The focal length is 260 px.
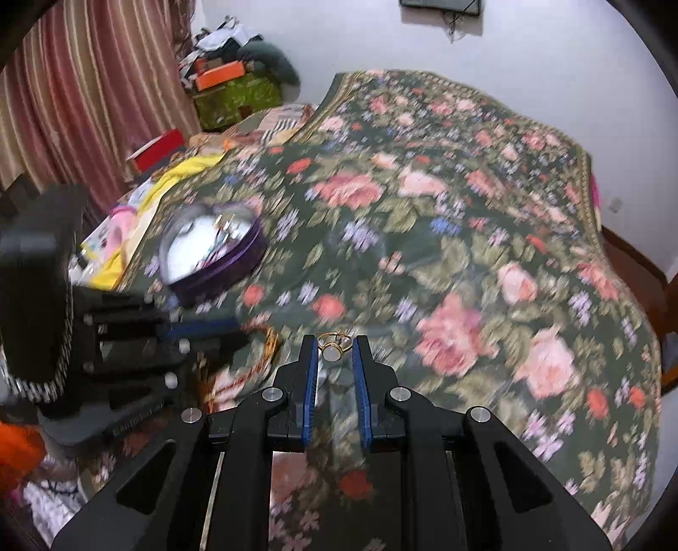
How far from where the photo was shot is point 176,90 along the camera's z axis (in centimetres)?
115.7

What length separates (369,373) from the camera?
92 mm

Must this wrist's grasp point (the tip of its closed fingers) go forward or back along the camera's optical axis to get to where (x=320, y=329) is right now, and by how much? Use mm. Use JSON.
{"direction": "forward", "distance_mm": 54}

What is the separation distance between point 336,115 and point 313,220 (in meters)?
0.418

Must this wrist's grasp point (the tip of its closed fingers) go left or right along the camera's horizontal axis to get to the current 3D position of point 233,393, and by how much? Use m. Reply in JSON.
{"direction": "left", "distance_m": 0.066}

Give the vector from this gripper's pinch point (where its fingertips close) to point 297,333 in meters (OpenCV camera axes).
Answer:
(-0.024, 0.001, 0.051)

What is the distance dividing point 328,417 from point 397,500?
67mm

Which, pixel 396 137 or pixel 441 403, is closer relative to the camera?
pixel 441 403

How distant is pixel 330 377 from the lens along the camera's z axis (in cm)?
16.0

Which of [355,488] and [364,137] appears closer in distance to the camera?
[355,488]

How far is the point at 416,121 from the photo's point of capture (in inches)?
20.07

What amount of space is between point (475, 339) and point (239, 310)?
17.2cm

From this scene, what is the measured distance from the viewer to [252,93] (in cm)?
124.1

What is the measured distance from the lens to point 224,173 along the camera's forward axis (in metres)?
0.314

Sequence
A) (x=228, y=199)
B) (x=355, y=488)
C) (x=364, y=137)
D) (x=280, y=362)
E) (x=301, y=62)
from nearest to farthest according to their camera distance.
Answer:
(x=355, y=488) → (x=280, y=362) → (x=228, y=199) → (x=364, y=137) → (x=301, y=62)

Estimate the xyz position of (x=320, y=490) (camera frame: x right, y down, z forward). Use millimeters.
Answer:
(-6, 118, 112)

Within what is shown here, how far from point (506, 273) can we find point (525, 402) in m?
0.096

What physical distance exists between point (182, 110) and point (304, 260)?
5.947 ft

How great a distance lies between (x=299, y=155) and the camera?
11.54 inches

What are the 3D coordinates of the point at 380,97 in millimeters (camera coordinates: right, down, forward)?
(122, -445, 515)

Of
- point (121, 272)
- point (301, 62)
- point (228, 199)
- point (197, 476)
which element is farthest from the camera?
point (301, 62)

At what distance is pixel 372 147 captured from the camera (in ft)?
1.558

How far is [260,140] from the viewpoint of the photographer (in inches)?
34.18

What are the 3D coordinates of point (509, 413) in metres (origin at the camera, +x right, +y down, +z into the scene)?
(0.096, 0.071, 0.103)

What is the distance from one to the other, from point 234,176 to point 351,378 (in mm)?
286

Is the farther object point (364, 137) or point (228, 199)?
point (364, 137)

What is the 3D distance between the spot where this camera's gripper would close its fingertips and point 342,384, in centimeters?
4.0
